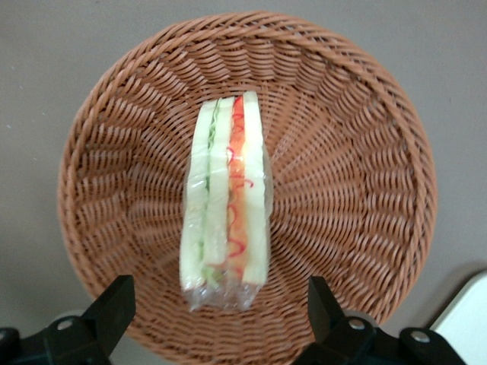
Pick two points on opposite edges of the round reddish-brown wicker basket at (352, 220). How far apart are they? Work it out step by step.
True size ≈ 28.5 cm
Opposite edges: (59, 188), (435, 188)
Size in pixels = 435 − 59 = 376 px
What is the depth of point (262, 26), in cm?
20.3
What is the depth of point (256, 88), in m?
0.248
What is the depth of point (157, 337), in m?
0.256
